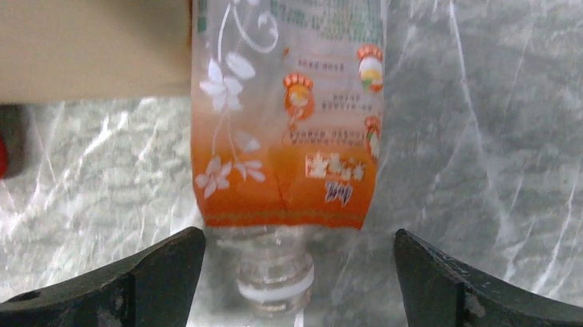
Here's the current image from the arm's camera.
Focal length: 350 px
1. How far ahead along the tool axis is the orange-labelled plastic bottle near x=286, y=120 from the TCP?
0.006 m.
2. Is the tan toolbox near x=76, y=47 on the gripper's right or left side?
Left.
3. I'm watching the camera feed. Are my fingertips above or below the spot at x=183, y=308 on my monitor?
Above.
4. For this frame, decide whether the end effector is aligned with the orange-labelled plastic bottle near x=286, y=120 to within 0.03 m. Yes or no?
No.
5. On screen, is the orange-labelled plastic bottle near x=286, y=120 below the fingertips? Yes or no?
No.
